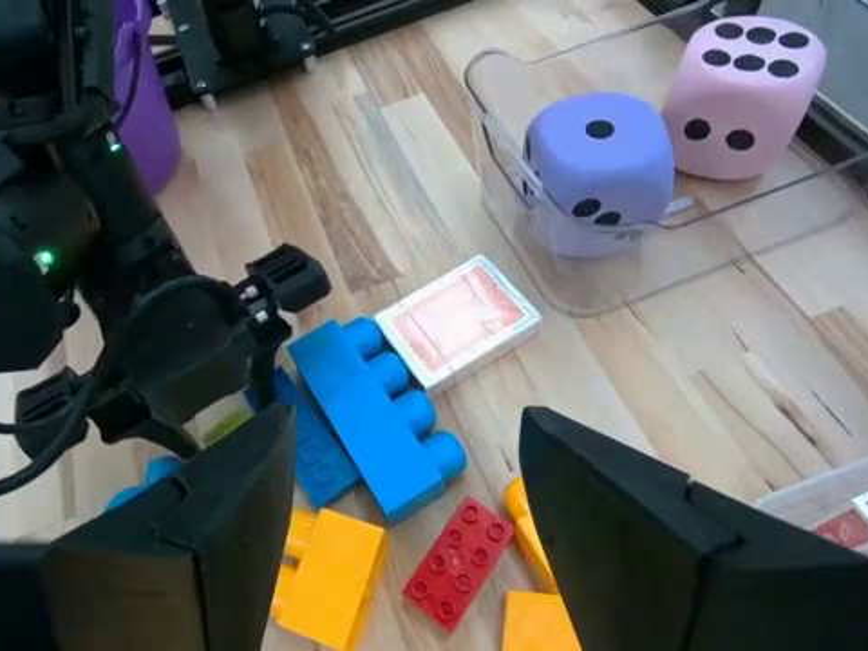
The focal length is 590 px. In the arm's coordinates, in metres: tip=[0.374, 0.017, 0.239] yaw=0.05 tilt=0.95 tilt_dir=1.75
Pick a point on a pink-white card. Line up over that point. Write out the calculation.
Pink-white card: at (465, 319)
Spot straight below the gripper: (454, 607)
Offset right in the image ~ 0.022 m
Offset up in the image ~ 0.171 m
Image right, in the arm's axes = (cos(yaw), sin(yaw)) = (cos(0.05), sin(0.05)) = (0.999, 0.050)
Image up, in the arm's axes = (-sin(yaw), cos(yaw)) = (-0.050, 0.999)
Move = offset right * image right + offset up * image up = 0.022 * (0.999, 0.050) + 0.171 * (-0.050, 0.999) = (0.013, 0.172) m
Target = tip + move = (0.374, 0.017) + (0.013, 0.172) = (0.387, 0.189) m
Length of the move = sqrt(0.013**2 + 0.172**2) = 0.172 m
Lined up before moving (within 0.02 m)? 0.172 >= 0.02, so no
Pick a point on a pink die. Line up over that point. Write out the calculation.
Pink die: at (742, 91)
Spot straight below the gripper: (454, 607)
Offset right in the image ~ 0.208 m
Offset up in the image ~ 0.284 m
Image right, in the arm's axes = (cos(yaw), sin(yaw)) = (cos(0.05), sin(0.05)) = (0.999, 0.050)
Image up, in the arm's axes = (-sin(yaw), cos(yaw)) = (-0.050, 0.999)
Move = offset right * image right + offset up * image up = 0.208 * (0.999, 0.050) + 0.284 * (-0.050, 0.999) = (0.194, 0.294) m
Target = tip + move = (0.374, 0.017) + (0.194, 0.294) = (0.568, 0.311) m
Length of the move = sqrt(0.194**2 + 0.294**2) = 0.352 m
Lined up before moving (within 0.02 m)? 0.352 >= 0.02, so no
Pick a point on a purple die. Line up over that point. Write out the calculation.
Purple die: at (597, 147)
Spot straight below the gripper: (454, 607)
Offset right in the image ~ 0.110 m
Offset up in the image ~ 0.243 m
Image right, in the arm's axes = (cos(yaw), sin(yaw)) = (cos(0.05), sin(0.05)) = (0.999, 0.050)
Image up, in the arm's axes = (-sin(yaw), cos(yaw)) = (-0.050, 0.999)
Move = offset right * image right + offset up * image up = 0.110 * (0.999, 0.050) + 0.243 * (-0.050, 0.999) = (0.098, 0.248) m
Target = tip + move = (0.374, 0.017) + (0.098, 0.248) = (0.472, 0.265) m
Length of the move = sqrt(0.098**2 + 0.248**2) = 0.267 m
Lined up before moving (within 0.02 m)? 0.267 >= 0.02, so no
